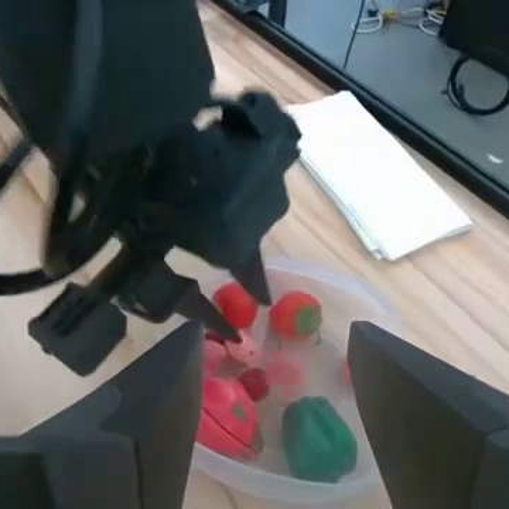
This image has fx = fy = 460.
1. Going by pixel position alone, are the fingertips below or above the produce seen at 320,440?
In the frame, the fingertips are above the produce seen at 320,440.
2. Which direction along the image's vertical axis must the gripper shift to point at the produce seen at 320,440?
To point straight at the produce seen at 320,440, the robot's hand shifts in its camera picture down.
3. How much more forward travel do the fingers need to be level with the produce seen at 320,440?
Along the tool axis, the produce seen at 320,440 sits beyond the tool tip by 13.1 centimeters.
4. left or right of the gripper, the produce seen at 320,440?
The side of the gripper that the produce seen at 320,440 is on is the right.
